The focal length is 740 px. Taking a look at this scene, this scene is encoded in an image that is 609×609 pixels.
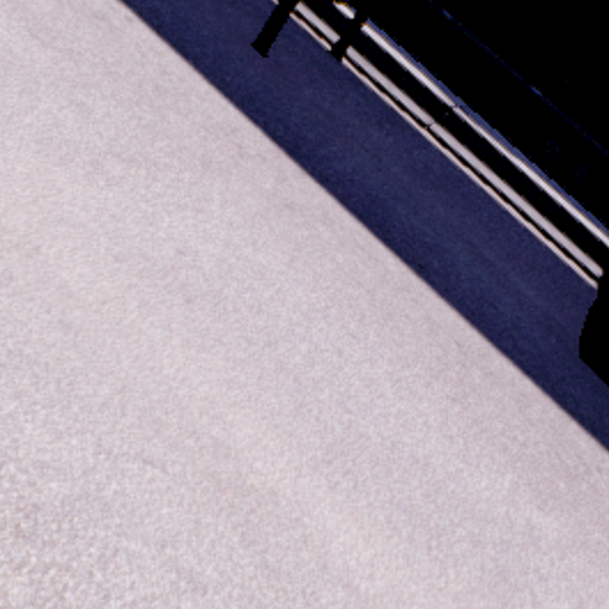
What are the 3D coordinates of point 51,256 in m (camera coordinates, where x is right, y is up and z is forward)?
(-0.94, 0.18, 2.84)

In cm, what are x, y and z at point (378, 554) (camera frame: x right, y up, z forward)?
(28, -91, 265)

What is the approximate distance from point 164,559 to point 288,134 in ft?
12.0

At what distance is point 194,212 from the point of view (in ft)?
12.1

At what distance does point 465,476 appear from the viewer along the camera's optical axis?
11.0ft

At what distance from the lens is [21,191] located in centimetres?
302

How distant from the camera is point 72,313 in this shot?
2.67 m

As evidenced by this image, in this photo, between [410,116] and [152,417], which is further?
[410,116]

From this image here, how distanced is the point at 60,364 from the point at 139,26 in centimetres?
332

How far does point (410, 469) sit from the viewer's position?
315 centimetres

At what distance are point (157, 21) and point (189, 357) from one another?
3.36 meters

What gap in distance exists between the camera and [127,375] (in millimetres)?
2601

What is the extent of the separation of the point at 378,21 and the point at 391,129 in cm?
114

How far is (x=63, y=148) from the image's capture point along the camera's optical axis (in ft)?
11.2

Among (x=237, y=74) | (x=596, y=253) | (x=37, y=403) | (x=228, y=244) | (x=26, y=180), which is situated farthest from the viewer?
(x=596, y=253)

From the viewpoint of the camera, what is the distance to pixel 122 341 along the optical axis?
2.72 metres

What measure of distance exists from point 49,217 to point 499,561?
7.64 ft

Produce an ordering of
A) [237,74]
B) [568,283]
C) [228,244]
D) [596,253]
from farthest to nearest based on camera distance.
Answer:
[596,253]
[568,283]
[237,74]
[228,244]

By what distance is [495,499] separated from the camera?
11.0 ft

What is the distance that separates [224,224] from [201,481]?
166cm

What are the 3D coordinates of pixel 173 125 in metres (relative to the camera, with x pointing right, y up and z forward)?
(-0.73, 1.02, 4.26)

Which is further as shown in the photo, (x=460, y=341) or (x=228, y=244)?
(x=460, y=341)

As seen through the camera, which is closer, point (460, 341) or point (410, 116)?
point (460, 341)
